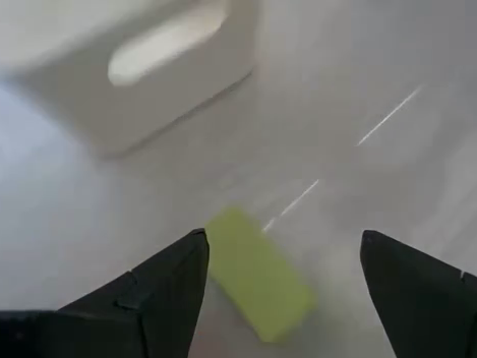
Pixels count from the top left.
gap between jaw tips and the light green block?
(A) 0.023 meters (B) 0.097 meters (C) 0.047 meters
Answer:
C
